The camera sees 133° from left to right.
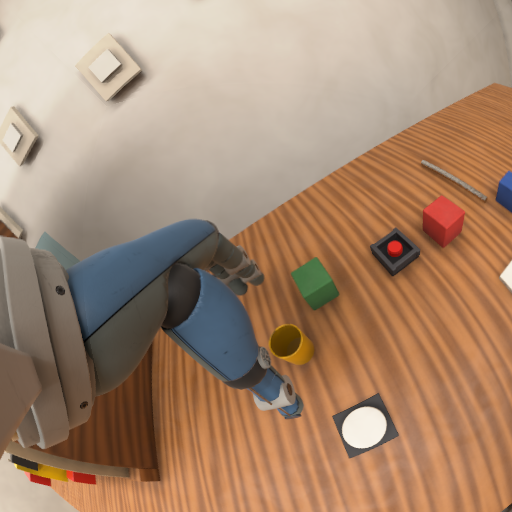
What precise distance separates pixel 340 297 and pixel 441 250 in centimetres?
19.0

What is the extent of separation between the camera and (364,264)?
33.9cm

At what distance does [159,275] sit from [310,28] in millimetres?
1115

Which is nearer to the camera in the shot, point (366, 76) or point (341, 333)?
point (341, 333)

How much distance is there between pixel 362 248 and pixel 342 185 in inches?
7.91

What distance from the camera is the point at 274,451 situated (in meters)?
0.225

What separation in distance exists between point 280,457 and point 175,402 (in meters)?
0.243

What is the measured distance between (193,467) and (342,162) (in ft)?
4.215

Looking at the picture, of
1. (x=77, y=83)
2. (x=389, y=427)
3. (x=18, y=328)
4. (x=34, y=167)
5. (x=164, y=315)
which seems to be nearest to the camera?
(x=18, y=328)

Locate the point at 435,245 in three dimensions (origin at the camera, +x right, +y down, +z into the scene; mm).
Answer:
(293, -17, 278)

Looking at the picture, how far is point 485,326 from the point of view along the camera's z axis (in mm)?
168

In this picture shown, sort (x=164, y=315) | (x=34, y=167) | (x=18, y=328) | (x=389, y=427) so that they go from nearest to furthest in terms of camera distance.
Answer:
(x=18, y=328) → (x=164, y=315) → (x=389, y=427) → (x=34, y=167)

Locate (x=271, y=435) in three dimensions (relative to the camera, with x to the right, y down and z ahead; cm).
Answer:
(2.2, 25.8, 24.4)

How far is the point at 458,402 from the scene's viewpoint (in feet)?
0.465

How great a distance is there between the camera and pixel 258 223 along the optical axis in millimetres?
567

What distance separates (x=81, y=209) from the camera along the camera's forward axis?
0.826m

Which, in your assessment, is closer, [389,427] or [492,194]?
[389,427]

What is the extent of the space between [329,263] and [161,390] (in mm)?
442

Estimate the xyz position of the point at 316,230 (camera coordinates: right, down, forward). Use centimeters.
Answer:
(12.5, -5.3, 44.4)

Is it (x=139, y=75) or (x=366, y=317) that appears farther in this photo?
(x=139, y=75)

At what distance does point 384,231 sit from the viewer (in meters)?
0.351

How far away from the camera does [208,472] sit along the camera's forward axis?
23.4 centimetres

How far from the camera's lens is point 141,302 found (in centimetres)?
8.2
